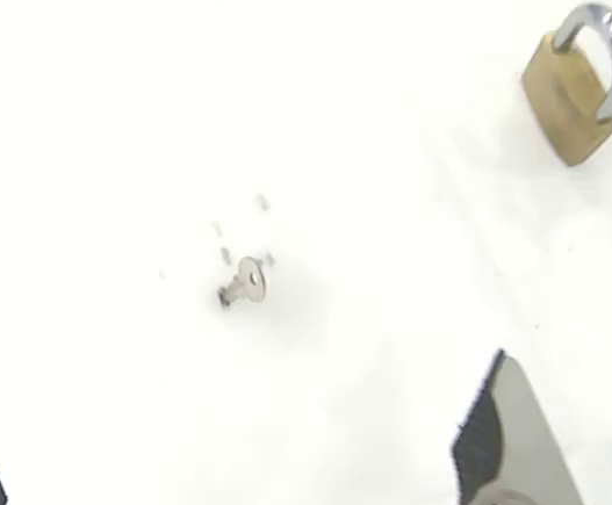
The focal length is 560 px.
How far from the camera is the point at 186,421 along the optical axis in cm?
23.9

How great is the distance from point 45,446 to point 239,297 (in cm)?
11.8

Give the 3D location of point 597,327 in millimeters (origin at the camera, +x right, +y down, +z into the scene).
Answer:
(118, 31, 236)

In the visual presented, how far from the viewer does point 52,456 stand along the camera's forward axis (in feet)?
0.79

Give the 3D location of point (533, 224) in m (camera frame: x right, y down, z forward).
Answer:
(0.094, -0.011, 0.248)

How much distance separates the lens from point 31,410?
24.6cm

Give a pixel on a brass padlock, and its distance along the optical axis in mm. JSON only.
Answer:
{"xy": [578, 93], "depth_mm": 231}

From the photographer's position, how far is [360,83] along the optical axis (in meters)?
0.27

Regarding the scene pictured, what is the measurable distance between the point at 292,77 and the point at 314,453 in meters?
0.17

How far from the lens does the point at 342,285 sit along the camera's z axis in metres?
0.25

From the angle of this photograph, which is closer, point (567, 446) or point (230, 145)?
point (567, 446)

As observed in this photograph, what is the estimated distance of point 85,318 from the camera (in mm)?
254

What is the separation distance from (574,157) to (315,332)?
128 millimetres

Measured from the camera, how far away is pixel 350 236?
0.827 feet

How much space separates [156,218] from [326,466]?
0.14 meters

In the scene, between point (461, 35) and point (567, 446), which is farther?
point (461, 35)

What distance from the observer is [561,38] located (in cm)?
22.7

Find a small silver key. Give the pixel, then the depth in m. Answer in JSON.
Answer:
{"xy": [240, 283], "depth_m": 0.246}
